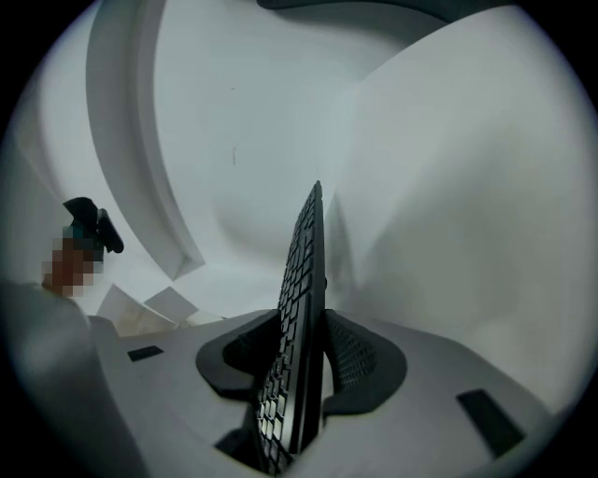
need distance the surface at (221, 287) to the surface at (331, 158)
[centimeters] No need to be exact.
Roughly 75 centimeters in a straight line.
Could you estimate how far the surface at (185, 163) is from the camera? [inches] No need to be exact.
Roughly 14 inches from the viewpoint.
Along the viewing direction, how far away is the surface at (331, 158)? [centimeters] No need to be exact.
33 centimeters.
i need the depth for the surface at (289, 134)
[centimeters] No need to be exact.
30 centimeters or so.
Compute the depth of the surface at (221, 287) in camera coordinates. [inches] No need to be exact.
About 26 inches.
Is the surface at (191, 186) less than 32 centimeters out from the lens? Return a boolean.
False
